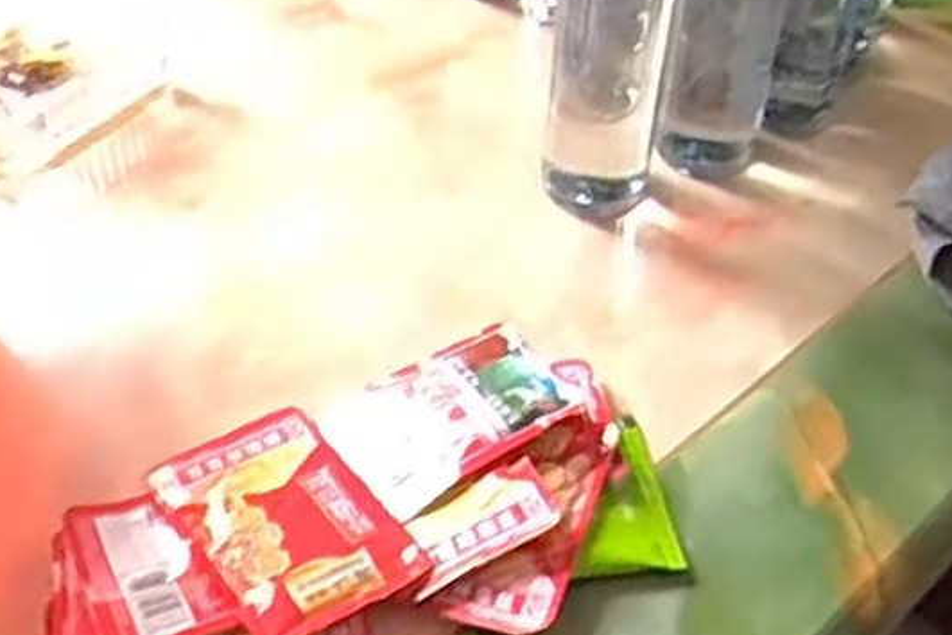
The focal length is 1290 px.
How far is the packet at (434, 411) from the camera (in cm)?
52.5
